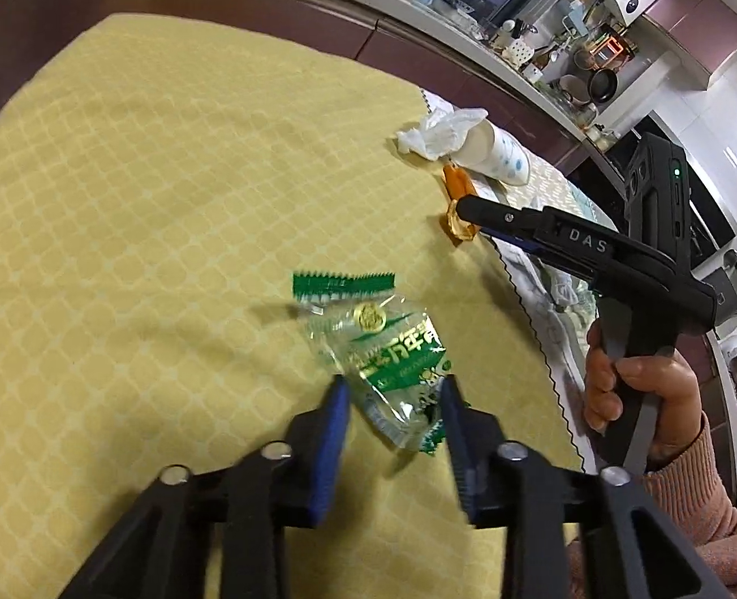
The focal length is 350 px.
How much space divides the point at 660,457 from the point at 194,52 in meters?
0.412

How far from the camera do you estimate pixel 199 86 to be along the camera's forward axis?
0.149m

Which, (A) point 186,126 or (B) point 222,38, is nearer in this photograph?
(A) point 186,126

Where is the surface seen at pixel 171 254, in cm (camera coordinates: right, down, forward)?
(-6.4, -1.4, 9.9)

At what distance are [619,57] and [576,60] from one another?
0.282 meters

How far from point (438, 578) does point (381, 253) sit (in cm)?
13.1

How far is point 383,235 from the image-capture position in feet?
0.521

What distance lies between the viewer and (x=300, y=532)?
77mm

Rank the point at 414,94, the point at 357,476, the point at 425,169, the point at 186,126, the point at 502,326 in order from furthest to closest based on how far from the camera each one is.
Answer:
1. the point at 414,94
2. the point at 425,169
3. the point at 502,326
4. the point at 186,126
5. the point at 357,476

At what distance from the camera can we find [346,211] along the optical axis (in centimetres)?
15.5

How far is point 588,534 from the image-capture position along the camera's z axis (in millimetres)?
53

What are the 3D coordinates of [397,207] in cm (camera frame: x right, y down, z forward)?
(1.5, -4.9, 17.8)

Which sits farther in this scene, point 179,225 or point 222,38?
point 222,38

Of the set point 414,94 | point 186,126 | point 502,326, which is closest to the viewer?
point 186,126

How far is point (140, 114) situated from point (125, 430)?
0.447 feet

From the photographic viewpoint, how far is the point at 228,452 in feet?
0.257

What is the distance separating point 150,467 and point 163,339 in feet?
0.117

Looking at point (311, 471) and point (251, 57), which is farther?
point (251, 57)

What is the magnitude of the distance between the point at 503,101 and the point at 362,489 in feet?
3.460

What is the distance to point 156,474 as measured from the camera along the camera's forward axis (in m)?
0.065

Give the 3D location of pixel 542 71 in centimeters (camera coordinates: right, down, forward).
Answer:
(92.5, -125.1, 140.9)

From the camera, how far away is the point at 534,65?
1.372m

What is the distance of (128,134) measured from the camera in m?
0.110
